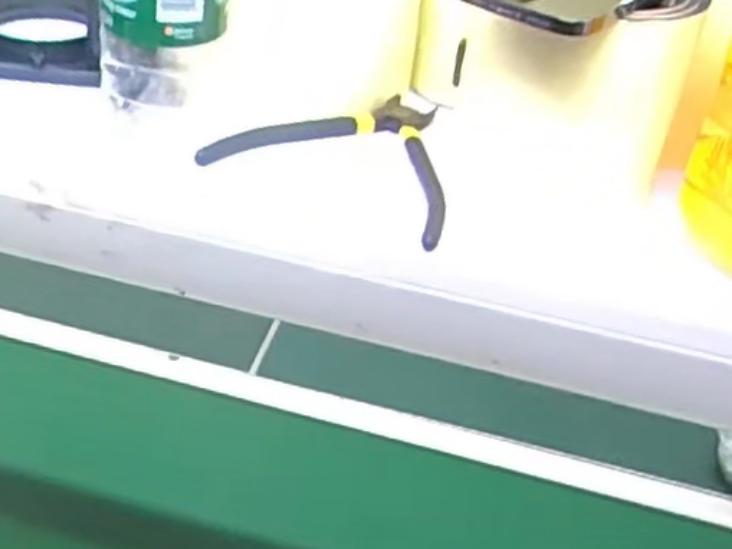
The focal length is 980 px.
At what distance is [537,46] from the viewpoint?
1.497 feet

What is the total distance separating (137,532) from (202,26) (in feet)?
2.644

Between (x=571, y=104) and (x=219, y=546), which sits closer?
(x=571, y=104)

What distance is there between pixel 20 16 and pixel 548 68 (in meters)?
0.340

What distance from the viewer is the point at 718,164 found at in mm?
460

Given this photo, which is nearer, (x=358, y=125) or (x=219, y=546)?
(x=358, y=125)

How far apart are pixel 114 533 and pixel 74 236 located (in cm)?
72.1

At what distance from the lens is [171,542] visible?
1.135 metres

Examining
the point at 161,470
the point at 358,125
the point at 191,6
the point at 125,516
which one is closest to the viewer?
the point at 191,6

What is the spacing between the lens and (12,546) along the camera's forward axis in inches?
42.95

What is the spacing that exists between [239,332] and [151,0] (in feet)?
2.402

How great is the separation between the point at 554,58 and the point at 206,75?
20.5cm

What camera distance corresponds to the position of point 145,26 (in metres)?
0.457

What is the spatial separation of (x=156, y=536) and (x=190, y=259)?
724 mm

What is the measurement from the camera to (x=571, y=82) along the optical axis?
45.7 cm

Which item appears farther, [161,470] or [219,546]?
[161,470]

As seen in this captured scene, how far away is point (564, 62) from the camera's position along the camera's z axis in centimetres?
45.3

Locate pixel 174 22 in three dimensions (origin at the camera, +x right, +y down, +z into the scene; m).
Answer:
(-0.091, -0.120, 0.457)

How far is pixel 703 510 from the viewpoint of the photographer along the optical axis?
111.8 centimetres

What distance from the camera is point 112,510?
112.5 centimetres

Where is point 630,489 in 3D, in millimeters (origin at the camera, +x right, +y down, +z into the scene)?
(295, 241, 1143)

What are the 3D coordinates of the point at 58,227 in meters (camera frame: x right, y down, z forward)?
(-0.157, -0.024, 0.489)

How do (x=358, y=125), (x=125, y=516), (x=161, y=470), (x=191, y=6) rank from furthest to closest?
(x=161, y=470) > (x=125, y=516) > (x=358, y=125) > (x=191, y=6)
